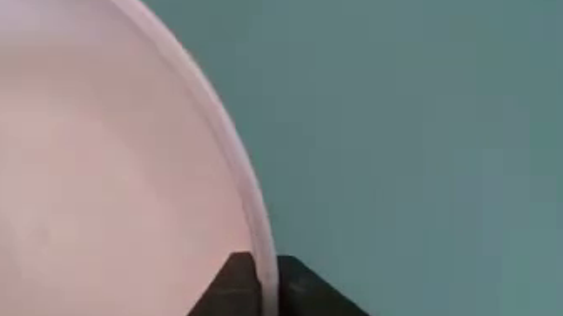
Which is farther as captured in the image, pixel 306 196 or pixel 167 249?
pixel 306 196

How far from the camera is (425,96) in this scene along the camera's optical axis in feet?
0.68

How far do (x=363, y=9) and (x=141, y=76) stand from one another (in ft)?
0.39

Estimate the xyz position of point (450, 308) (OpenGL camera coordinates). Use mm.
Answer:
(58, -53, -194)

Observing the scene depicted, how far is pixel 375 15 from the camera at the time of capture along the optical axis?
0.21 m

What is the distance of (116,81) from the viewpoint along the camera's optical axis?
0.387ft

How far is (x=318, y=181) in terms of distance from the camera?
0.662 ft

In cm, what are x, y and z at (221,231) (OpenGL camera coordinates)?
(-1.4, -1.6, -11.7)

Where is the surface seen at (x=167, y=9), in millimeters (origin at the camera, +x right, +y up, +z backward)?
(-46, 59, -212)

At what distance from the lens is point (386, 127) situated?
20.5 cm

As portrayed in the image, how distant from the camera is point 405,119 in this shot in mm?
205

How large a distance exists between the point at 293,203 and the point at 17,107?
10.6 centimetres

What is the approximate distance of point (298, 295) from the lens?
0.274 ft

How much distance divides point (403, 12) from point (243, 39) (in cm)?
6.1

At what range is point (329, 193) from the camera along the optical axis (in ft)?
0.66

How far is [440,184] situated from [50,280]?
0.448 feet

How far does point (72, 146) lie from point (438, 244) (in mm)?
132

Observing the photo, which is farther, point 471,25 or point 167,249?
point 471,25

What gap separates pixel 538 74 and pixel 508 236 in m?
0.06

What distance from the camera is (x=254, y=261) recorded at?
0.10 meters

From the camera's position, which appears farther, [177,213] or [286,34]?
[286,34]
